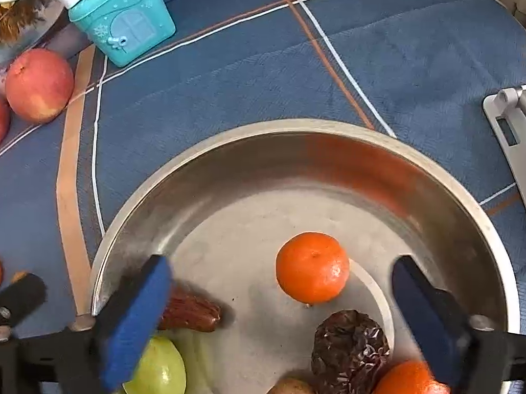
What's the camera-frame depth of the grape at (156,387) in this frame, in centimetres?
approx. 12.9 cm
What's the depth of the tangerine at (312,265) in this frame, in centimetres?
approx. 13.9 cm
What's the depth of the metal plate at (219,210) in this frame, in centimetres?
approx. 18.6 cm
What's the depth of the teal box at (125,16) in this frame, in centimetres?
approx. 22.1 cm
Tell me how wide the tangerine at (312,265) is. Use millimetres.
approx. 35 mm
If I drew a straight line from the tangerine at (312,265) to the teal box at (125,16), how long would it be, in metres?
approx. 0.244 m
